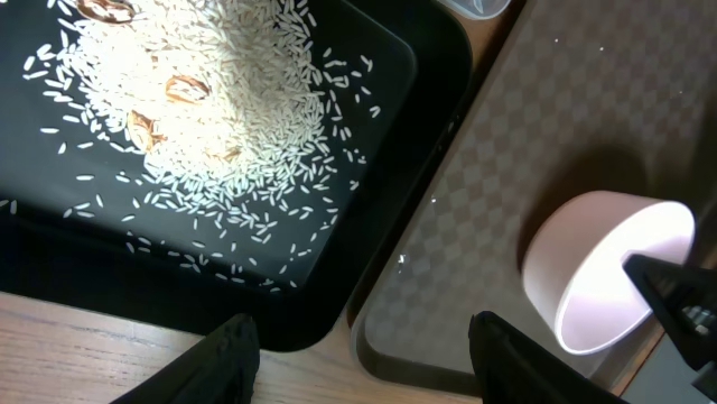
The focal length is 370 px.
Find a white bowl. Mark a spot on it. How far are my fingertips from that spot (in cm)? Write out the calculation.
Where the fingertips would meet: pixel (357, 332), depth ≈ 9.5 cm
White bowl: pixel (608, 225), depth ≈ 23.5 cm
Ahead = object depth - fingertip depth = 23.5 - 9.5 = 14.0 cm
Right of the fingertips ≈ 16.2 cm
Down from the fingertips ≈ -2.0 cm
Distance = sqrt(ahead^2 + right^2 + down^2) = sqrt(14.0^2 + 16.2^2 + (-2.0)^2) = 21.5 cm
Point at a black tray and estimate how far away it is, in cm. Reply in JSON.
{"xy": [71, 267], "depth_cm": 17.0}
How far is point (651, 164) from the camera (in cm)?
28.7
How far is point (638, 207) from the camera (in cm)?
23.7
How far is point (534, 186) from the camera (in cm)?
26.0
